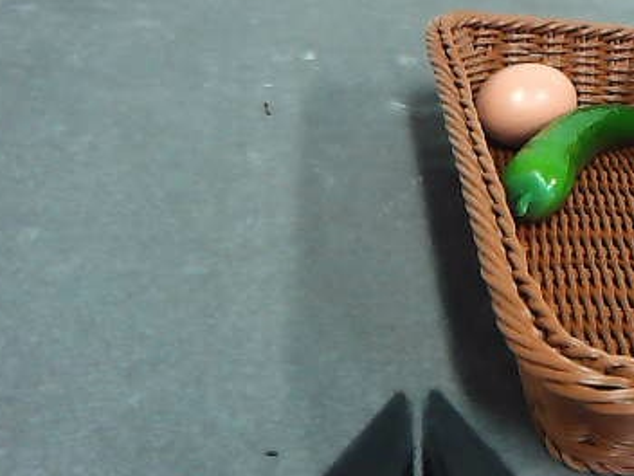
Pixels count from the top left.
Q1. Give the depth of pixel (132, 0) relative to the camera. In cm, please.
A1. That's 62.0 cm.

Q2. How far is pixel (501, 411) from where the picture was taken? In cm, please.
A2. It's roughly 29.5 cm from the lens.

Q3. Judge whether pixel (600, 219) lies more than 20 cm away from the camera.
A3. Yes

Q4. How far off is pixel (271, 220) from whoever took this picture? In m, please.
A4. I'd say 0.392 m.

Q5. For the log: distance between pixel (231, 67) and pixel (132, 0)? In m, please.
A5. Roughly 0.134 m.

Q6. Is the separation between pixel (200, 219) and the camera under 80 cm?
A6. Yes

